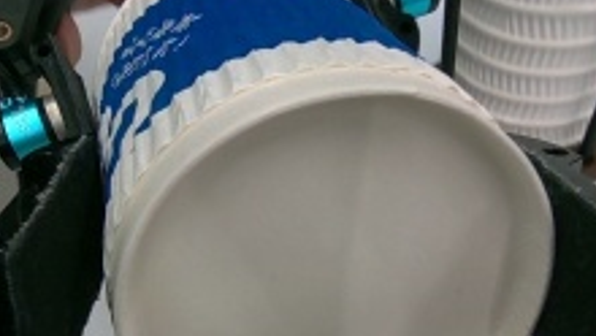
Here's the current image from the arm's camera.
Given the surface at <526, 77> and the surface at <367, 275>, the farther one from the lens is the surface at <526, 77>.
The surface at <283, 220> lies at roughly 76 mm from the camera.
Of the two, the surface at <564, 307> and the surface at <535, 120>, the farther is the surface at <535, 120>.
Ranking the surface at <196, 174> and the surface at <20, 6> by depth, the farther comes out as the surface at <20, 6>.
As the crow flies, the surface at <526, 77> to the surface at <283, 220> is 210 mm.
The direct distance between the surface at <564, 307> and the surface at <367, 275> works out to 32 mm.
